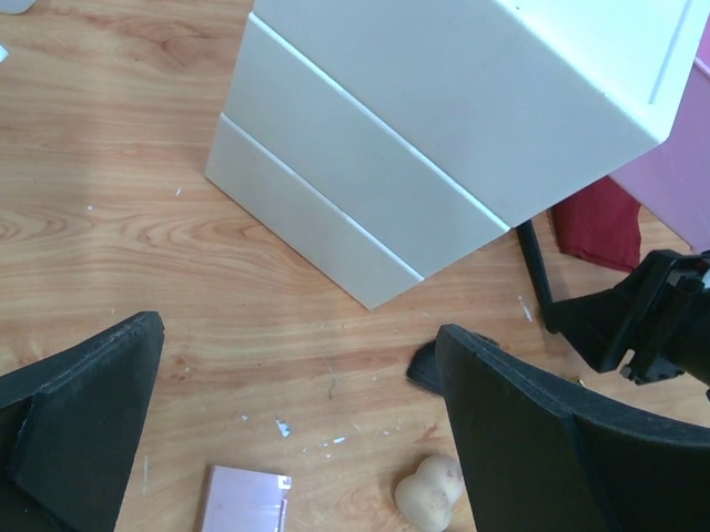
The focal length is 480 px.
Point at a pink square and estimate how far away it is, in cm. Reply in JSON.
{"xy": [246, 501], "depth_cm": 29.8}
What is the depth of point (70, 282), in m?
0.32
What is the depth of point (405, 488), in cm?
32.2
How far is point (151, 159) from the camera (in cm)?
36.7
